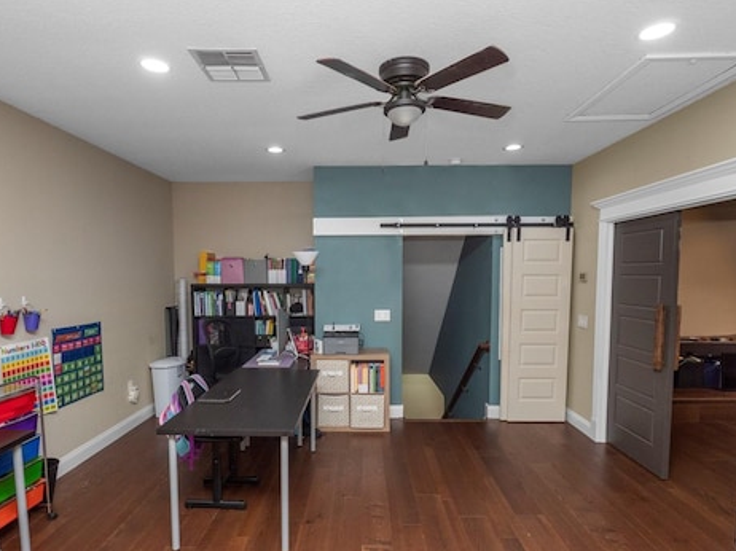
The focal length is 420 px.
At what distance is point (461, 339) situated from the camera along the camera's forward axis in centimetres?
631

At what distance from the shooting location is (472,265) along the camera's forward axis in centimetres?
558

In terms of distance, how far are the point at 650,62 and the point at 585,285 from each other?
2.32 meters

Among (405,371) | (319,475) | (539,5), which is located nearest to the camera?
(539,5)

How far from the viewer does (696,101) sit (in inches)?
116

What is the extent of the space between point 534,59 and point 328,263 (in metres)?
2.76

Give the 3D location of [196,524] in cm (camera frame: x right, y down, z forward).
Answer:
(-110, 160, 252)

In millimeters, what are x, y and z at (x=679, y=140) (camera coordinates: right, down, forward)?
(2202, -936, 3100)

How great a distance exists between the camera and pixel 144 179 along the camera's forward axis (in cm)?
459

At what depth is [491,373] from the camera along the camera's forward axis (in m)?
4.60

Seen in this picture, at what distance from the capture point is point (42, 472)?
263 cm

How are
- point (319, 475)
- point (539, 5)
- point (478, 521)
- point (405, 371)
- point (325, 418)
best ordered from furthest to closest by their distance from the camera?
point (405, 371) → point (325, 418) → point (319, 475) → point (478, 521) → point (539, 5)

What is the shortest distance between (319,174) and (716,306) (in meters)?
4.88

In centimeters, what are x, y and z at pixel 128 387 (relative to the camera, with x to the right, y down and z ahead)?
(-245, 116, 411)

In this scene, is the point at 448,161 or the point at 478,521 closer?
the point at 478,521

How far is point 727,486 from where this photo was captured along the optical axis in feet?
10.3

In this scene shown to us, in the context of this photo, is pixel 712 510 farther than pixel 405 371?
No

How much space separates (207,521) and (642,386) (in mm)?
3529

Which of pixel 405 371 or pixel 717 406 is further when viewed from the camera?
pixel 405 371

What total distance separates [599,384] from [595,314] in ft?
2.20

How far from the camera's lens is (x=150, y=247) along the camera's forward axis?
4643 millimetres

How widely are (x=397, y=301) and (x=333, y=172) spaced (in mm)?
1551

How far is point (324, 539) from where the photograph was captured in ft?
7.83
